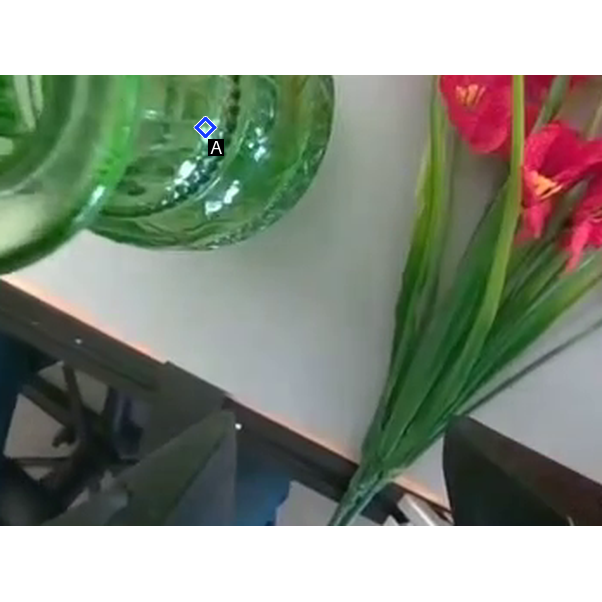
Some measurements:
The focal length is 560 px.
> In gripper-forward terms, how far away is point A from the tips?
Around 1.0 cm.
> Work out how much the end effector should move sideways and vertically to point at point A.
2.6 cm left; 5.6 cm up.
